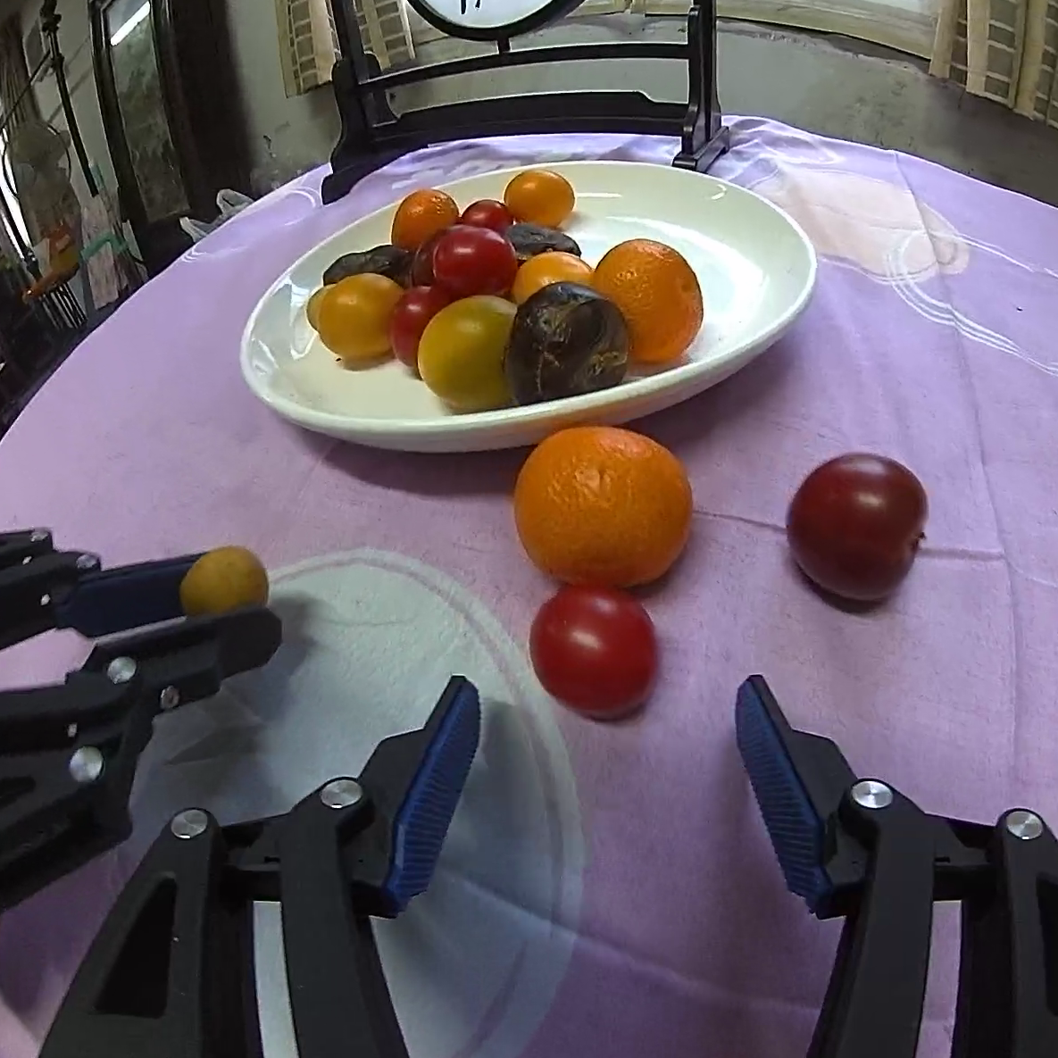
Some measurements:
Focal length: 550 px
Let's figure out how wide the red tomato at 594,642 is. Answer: About 2.8 cm.
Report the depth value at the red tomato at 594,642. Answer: About 11.6 cm.
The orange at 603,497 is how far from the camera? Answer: About 12.7 cm.
